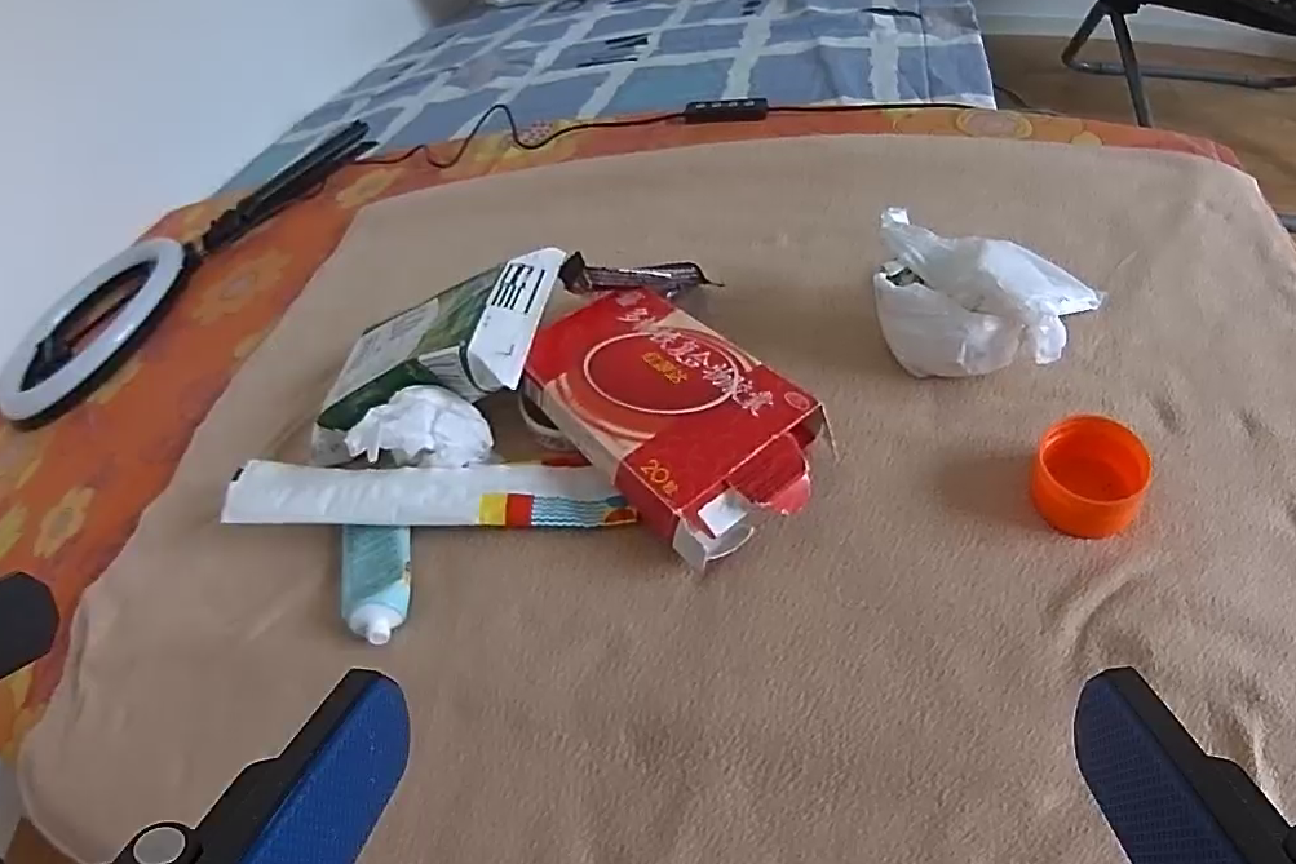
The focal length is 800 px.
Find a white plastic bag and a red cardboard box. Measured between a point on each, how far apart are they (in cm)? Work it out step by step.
White plastic bag: at (955, 305), depth ≈ 33.1 cm
Red cardboard box: at (697, 433), depth ≈ 31.4 cm
Offset in the image plane ≈ 12.3 cm
Depth offset = 33.1 - 31.4 = 1.7 cm
Distance = sqrt(offset in the image plane^2 + depth offset^2) = sqrt(12.3^2 + 1.7^2) = 12.4 cm
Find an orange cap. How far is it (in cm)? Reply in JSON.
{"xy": [1092, 474], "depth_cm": 29.9}
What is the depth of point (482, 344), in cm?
32.4
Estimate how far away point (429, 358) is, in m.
0.33
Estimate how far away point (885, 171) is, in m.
0.48
